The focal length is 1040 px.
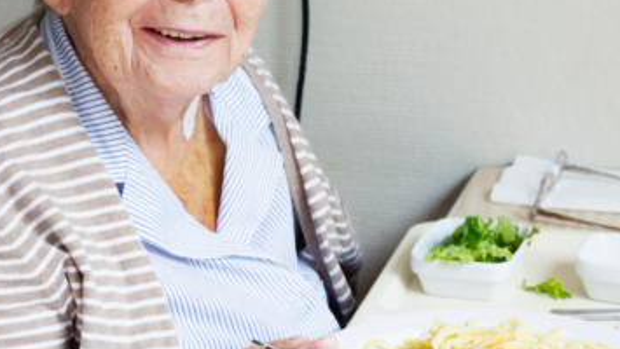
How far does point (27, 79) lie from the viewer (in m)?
0.99

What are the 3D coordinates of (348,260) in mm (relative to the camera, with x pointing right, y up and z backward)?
(54, -124, -1496)

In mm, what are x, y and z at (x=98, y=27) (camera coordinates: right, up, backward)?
(-211, 148, -1025)

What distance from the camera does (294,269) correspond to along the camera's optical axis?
1252 mm

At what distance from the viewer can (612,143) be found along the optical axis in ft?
5.50

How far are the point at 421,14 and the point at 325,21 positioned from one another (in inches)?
6.2

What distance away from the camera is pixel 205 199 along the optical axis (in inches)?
48.2

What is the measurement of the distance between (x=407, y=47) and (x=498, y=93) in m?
0.16

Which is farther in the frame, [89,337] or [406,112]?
[406,112]

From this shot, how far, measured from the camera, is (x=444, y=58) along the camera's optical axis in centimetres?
170

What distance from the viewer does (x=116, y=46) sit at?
1025 mm

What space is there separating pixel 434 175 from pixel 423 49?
0.21m

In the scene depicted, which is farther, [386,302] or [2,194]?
[386,302]

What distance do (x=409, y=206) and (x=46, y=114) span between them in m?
0.92

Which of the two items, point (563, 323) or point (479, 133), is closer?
point (563, 323)

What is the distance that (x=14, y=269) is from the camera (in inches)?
35.0

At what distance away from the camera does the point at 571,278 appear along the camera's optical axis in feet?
4.10

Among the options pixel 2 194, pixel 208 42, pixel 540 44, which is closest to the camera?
pixel 2 194

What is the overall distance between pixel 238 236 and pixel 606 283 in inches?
16.0

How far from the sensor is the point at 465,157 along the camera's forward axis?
1.74 metres

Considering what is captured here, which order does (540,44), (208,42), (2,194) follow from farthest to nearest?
(540,44) > (208,42) > (2,194)

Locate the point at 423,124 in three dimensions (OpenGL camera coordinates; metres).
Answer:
(0.18, 0.08, -1.74)

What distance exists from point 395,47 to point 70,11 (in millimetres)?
761
